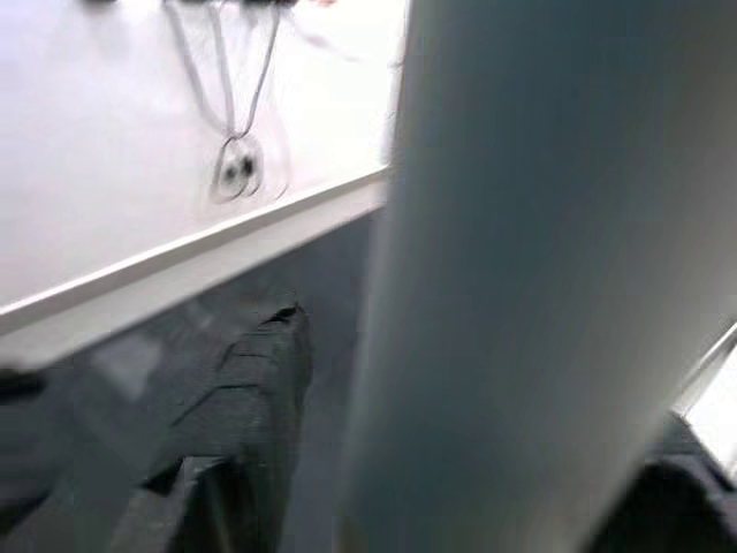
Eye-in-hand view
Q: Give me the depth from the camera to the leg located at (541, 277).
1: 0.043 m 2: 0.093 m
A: 1: 0.043 m
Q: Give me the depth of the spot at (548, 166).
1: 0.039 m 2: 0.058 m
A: 1: 0.039 m
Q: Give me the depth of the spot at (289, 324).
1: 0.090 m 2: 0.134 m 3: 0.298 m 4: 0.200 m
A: 1: 0.090 m
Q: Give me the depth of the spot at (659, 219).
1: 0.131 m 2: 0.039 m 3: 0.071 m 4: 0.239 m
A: 2: 0.039 m
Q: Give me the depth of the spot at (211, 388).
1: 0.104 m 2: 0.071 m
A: 2: 0.071 m
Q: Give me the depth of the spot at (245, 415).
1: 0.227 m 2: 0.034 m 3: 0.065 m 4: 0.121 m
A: 3: 0.065 m
